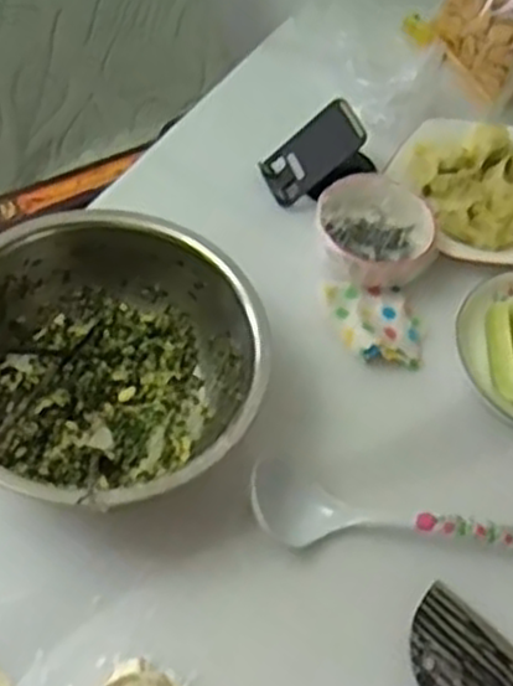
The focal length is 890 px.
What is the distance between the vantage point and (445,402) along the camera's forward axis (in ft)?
2.757

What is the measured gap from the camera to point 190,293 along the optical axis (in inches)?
31.82

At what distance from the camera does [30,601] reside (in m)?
0.708

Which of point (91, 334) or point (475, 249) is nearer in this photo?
point (91, 334)

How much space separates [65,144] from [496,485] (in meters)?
0.842

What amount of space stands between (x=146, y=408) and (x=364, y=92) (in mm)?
468

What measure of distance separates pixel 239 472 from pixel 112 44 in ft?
2.629

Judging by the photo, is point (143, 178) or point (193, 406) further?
point (143, 178)

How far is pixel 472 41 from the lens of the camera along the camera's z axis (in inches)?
42.52

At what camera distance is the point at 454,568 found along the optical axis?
742 millimetres

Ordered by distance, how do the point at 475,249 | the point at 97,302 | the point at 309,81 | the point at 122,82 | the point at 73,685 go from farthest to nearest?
the point at 122,82 → the point at 309,81 → the point at 475,249 → the point at 97,302 → the point at 73,685

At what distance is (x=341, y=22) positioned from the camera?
1127 mm

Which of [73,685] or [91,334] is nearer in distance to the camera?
[73,685]

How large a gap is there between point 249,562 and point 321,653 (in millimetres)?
87

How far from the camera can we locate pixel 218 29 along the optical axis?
1.363m

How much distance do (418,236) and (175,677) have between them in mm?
474

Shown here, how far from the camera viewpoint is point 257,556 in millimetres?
733

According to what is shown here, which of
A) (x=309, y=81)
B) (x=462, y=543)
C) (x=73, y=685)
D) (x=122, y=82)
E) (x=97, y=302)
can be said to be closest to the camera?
(x=73, y=685)

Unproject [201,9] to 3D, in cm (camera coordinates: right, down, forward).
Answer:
(-8.4, -50.8, 133.4)

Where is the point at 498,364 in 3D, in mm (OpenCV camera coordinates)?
(227, 19, 846)

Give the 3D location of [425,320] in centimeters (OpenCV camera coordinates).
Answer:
(16.7, -2.3, 89.0)

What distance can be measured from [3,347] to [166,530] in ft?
0.727

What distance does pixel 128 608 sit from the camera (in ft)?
2.305
